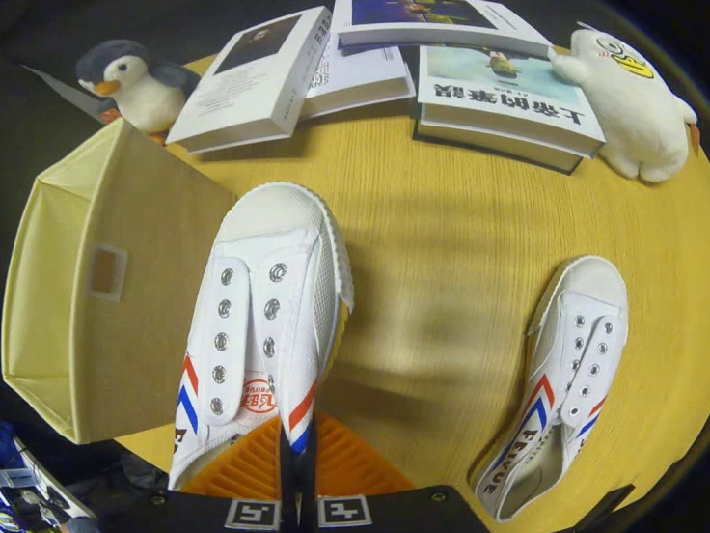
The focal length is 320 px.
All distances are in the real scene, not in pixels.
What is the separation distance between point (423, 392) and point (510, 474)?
0.375 feet

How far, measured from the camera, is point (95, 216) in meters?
0.15

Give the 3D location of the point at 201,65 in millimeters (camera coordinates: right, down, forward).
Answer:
(-285, -490, 469)

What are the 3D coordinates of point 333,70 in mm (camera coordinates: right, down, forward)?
(-11, -246, 283)

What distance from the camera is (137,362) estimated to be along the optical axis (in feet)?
0.61

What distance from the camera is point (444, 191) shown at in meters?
0.29

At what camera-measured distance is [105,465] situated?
2.344ft

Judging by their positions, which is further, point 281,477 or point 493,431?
point 493,431

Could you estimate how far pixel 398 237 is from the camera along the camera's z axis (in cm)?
28.6

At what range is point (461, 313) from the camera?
0.842 ft

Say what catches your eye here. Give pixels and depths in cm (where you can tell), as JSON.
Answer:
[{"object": "white plush", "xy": [631, 104]}, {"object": "penguin plush", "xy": [130, 85], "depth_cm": 26.6}, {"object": "round wooden table", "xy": [443, 248], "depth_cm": 27.5}, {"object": "white canvas shoe", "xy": [260, 316], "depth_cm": 12.9}, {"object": "cream fabric storage box", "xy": [125, 316], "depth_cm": 17.8}]

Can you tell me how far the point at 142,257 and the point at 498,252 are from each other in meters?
0.29

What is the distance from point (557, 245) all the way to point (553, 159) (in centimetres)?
9.5

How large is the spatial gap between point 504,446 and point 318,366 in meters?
0.19

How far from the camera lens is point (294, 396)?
109mm

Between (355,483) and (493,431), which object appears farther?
(493,431)

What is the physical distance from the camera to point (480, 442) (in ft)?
0.72

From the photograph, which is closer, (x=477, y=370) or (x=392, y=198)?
(x=477, y=370)
